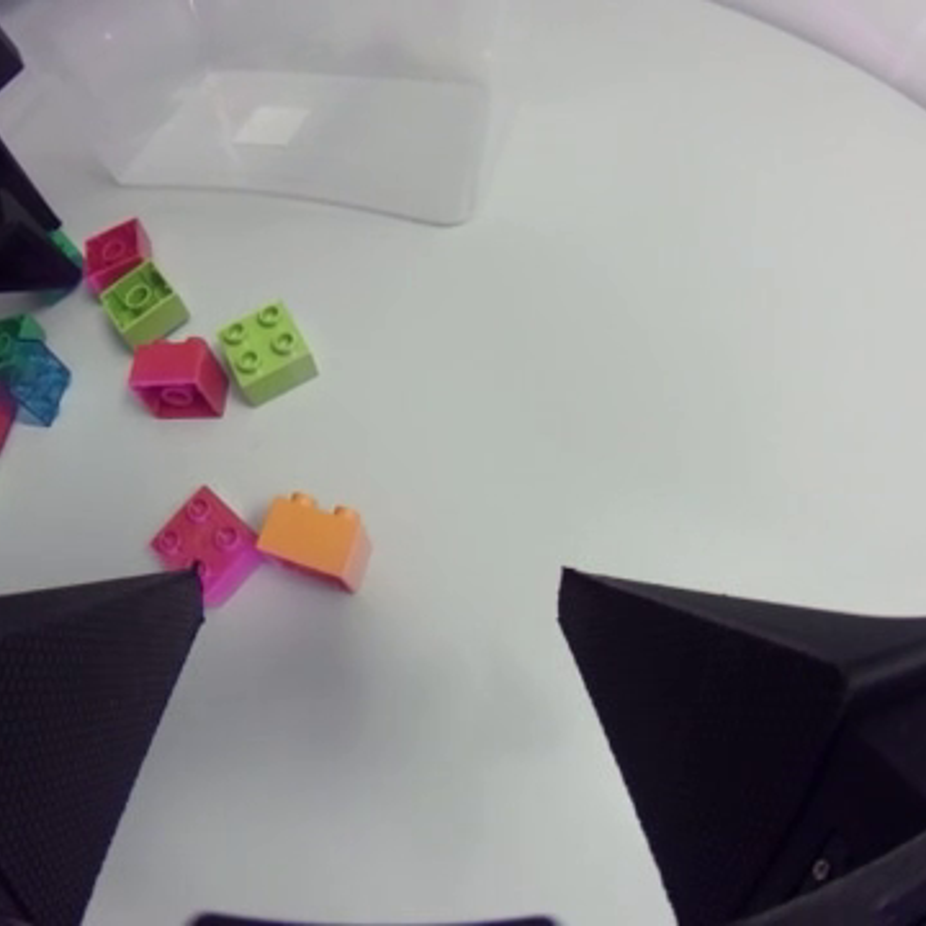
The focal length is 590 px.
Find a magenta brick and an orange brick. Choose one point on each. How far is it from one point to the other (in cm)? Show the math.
Magenta brick: pixel (201, 536), depth ≈ 20.2 cm
Orange brick: pixel (315, 536), depth ≈ 18.5 cm
Difference in the image plane ≈ 4.4 cm
Depth difference = 20.2 - 18.5 = 1.7 cm
Distance = √(difference in the image plane² + depth difference²) = √(4.4² + 1.7²) = 4.7 cm
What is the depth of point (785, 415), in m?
0.22
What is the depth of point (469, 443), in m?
0.23
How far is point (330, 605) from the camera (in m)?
0.21
